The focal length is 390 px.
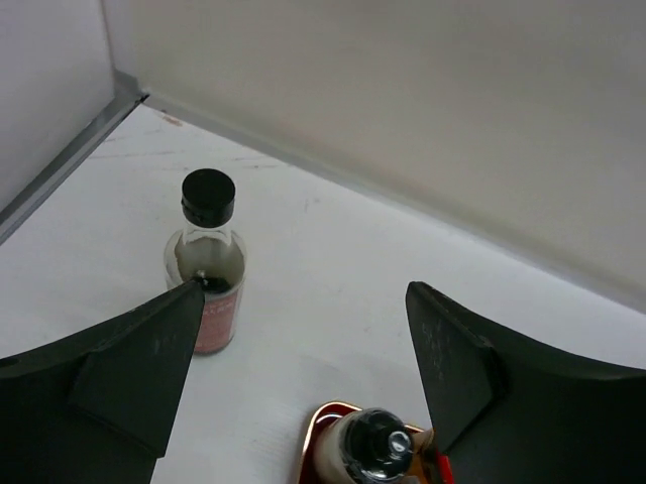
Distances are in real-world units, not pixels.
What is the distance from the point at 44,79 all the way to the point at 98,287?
28.1 cm

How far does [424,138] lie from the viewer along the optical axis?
53.3 cm

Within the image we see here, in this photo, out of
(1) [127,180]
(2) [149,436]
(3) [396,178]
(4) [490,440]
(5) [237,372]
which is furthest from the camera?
(3) [396,178]

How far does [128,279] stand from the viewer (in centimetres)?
44.5

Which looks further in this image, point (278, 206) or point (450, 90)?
point (278, 206)

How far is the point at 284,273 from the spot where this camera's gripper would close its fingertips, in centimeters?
35.2

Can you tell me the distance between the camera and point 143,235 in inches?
18.83

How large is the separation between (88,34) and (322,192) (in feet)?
1.266

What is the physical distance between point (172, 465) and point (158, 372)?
0.317 meters

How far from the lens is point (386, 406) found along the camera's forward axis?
44.3 centimetres

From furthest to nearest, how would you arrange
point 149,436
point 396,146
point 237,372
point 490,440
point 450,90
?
point 396,146 > point 450,90 > point 237,372 > point 149,436 > point 490,440

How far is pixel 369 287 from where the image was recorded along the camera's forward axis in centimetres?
52.0

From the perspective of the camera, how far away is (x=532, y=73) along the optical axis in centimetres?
42.5

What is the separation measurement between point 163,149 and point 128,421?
0.523 m

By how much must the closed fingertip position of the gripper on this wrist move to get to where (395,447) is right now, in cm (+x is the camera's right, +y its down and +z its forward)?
(6.3, 12.9, 13.5)

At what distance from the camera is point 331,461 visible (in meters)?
0.344

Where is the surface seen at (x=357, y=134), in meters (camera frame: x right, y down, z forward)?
(0.060, -0.161, 0.561)

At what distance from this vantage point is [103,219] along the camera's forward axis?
0.476 metres

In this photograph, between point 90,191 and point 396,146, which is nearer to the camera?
point 90,191

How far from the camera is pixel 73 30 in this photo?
50.1cm

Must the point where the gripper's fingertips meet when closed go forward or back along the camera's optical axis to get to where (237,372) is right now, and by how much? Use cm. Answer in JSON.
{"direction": "forward", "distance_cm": 27.3}

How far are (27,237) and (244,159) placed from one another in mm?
288

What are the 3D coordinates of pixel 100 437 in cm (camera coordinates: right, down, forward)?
(-4.5, 4.0, 8.2)

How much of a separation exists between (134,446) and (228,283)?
0.202 metres

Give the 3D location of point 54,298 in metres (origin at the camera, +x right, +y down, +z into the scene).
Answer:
(-0.278, 0.055, 0.414)

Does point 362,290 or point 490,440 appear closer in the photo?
point 490,440

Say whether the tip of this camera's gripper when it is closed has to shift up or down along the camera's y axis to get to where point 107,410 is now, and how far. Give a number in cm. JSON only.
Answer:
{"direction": "down", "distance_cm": 1.9}
